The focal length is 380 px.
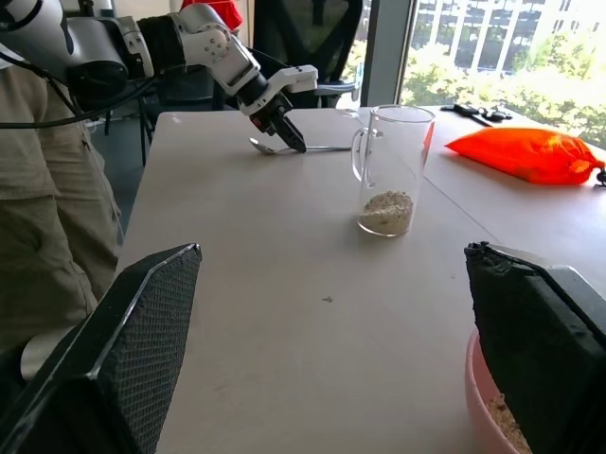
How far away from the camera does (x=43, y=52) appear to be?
358 millimetres

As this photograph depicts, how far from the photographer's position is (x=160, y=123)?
75.2cm

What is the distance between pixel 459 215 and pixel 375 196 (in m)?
0.13

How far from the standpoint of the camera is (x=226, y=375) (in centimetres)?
25.8

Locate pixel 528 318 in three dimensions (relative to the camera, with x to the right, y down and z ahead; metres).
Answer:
(0.043, 0.016, 0.071)

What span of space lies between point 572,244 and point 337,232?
257 mm

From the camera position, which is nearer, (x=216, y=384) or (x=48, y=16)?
(x=216, y=384)

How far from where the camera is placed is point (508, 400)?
0.08 m

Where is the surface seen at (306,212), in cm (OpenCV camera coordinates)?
(0.6, -2.3, 44.9)

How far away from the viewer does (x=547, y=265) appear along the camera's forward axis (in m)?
0.07

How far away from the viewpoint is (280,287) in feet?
1.10

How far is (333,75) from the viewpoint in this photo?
120.5 centimetres

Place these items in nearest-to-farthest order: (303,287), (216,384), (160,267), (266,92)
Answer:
(160,267) → (216,384) → (303,287) → (266,92)

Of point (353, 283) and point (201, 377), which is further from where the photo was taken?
point (353, 283)

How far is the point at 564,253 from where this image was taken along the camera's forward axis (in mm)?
396

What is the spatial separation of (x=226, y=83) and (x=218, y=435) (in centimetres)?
44.7

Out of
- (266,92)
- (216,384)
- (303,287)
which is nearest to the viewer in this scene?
(216,384)

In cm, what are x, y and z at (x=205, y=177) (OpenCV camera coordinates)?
(-12.9, -7.5, 51.0)

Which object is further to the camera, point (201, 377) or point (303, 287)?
point (303, 287)

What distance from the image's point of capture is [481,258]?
92 millimetres

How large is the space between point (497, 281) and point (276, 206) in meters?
0.38

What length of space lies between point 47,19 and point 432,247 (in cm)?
43.5

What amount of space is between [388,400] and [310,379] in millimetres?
53
